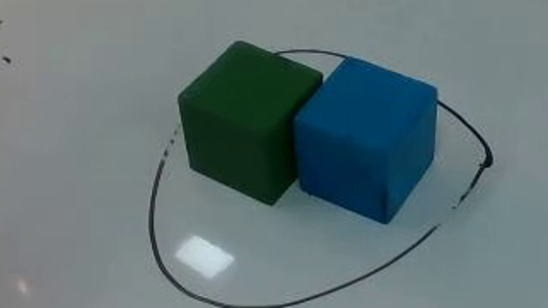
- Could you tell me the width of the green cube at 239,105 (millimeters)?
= 56
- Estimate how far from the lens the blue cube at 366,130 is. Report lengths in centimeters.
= 46
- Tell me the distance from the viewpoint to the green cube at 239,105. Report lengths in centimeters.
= 48
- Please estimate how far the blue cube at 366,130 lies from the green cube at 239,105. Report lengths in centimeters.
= 6
